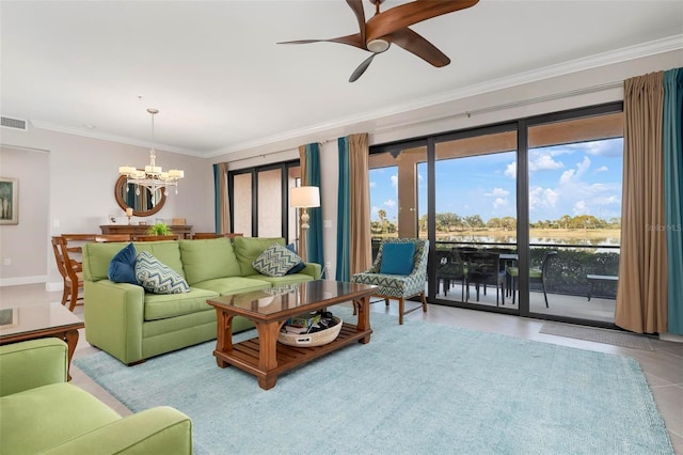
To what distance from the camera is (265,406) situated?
1979 mm

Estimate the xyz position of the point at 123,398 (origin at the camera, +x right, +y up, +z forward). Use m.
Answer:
(-1.31, -1.03, 2.08)

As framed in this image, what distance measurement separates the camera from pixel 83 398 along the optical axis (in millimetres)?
1194

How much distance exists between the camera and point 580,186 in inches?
150

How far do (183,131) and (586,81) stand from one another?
597 centimetres

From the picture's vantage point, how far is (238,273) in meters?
4.08

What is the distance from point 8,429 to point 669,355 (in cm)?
404

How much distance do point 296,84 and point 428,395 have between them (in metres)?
3.61

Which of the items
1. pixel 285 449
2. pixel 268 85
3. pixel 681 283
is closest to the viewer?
pixel 285 449

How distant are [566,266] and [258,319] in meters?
3.51

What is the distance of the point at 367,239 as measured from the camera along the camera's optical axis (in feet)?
16.8

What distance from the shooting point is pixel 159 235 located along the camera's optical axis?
509 cm

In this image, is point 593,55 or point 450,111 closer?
point 593,55

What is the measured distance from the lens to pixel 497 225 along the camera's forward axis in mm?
4277

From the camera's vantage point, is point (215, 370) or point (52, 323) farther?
point (215, 370)

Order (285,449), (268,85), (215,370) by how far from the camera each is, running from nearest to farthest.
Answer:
(285,449)
(215,370)
(268,85)

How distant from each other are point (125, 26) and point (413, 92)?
3137 mm

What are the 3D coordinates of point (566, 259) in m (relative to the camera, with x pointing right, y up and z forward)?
(2.53, -0.35, 3.91)

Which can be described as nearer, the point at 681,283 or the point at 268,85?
the point at 681,283

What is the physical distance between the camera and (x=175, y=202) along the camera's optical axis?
24.0 feet

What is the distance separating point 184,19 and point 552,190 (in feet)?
13.3

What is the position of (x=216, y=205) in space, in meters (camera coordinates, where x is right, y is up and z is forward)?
(-2.74, 0.48, 7.57)

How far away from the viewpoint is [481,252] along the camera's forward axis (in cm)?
442
